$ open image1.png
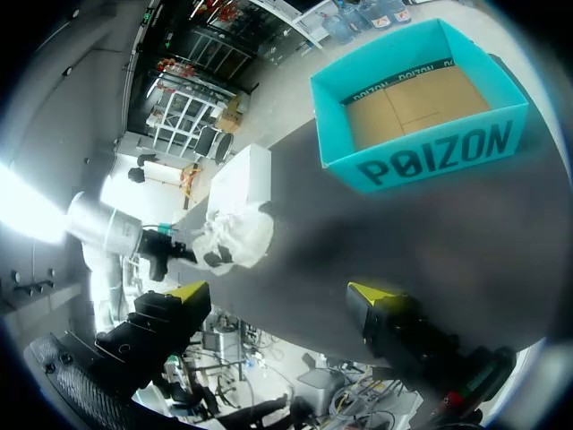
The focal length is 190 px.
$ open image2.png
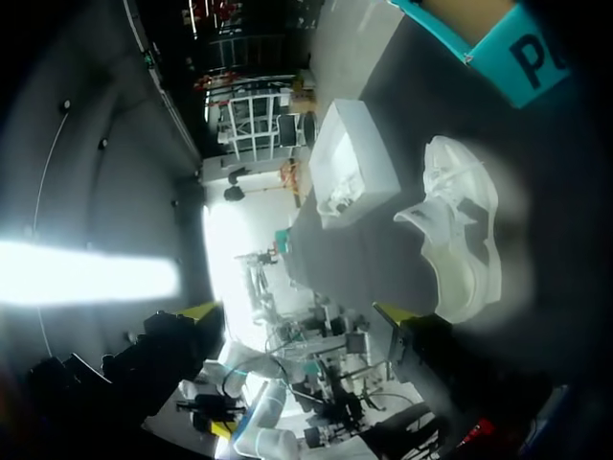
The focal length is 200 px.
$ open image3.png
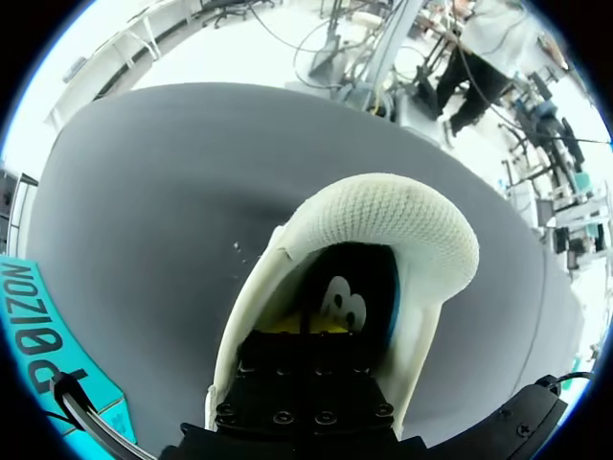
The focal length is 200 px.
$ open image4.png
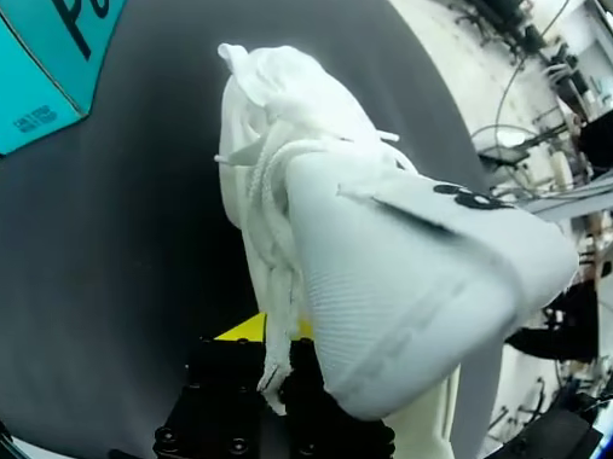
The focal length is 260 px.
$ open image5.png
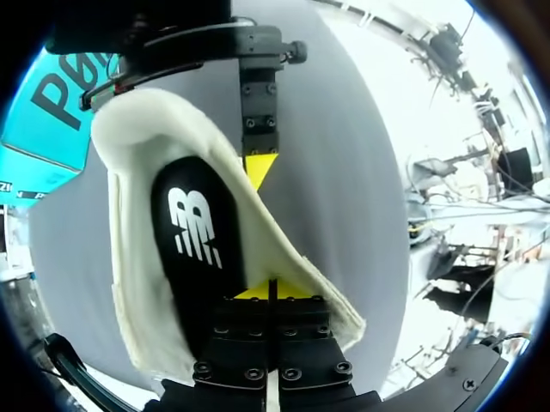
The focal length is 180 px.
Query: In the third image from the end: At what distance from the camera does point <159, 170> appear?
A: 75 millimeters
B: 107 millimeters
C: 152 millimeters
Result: C
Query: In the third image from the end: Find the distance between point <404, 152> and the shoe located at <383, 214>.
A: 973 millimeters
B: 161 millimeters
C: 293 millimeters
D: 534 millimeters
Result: B
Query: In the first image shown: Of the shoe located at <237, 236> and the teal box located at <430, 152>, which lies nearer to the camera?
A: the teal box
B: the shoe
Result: A
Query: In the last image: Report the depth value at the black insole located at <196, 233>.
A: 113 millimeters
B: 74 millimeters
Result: A
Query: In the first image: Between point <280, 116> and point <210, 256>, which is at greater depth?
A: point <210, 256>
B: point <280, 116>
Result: B
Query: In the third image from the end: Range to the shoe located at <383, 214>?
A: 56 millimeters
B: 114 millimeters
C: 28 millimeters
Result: A
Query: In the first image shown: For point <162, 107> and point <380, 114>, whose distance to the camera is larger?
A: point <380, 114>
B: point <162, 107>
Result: B
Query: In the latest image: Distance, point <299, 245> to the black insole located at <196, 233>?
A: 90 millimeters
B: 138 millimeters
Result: A
